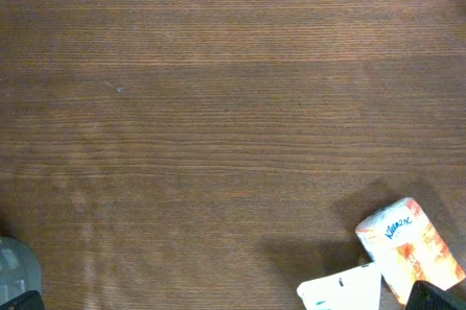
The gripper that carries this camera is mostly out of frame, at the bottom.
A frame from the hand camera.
[request] Along the direction of approach, how far does the tube lie ahead of the tips (millimeters)? Leave out the unit.
[reply] 131
[request] Quick one: lateral offset from the jaws to the tube (millimeters)? Leave out the unit. Count right as positive.
[reply] +97
